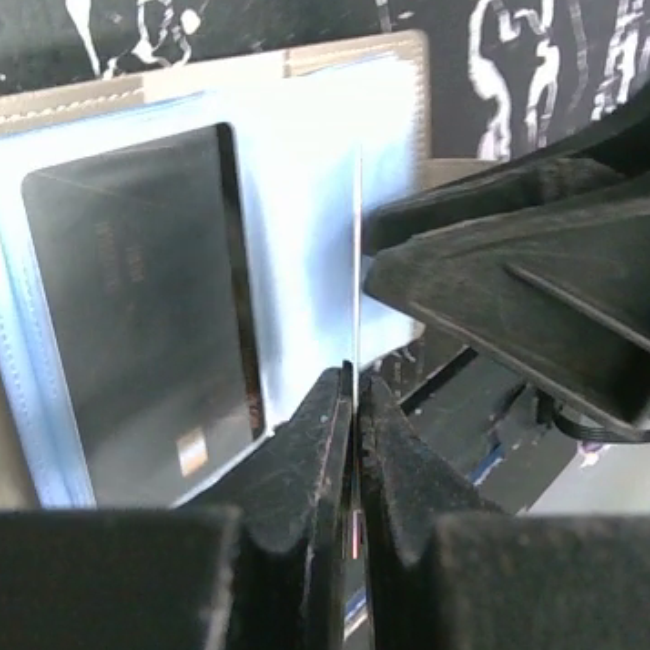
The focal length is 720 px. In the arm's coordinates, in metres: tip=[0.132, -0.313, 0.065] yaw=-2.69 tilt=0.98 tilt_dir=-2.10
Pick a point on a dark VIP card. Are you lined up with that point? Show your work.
Dark VIP card: at (135, 228)
Going straight down, the gripper lands at: (220, 337)
Error right in the picture ≈ -0.020 m
Error up in the picture ≈ 0.033 m
Picture right, in the arm's axes = (cos(yaw), sin(yaw)) = (cos(-2.69), sin(-2.69)) = (-0.900, -0.436)
Picture up, in the arm's axes = (-sin(yaw), cos(yaw)) = (0.436, -0.900)
Move = error right × picture right + error up × picture up = -0.020 × (-0.900, -0.436) + 0.033 × (0.436, -0.900) = (0.032, -0.021) m
New position = tip + move = (0.132, -0.313) + (0.032, -0.021) = (0.164, -0.334) m
Length of the move = √(0.032² + (-0.021)²) = 0.038 m
Lined up (within 0.02 m)? 0.038 ≥ 0.02, so no
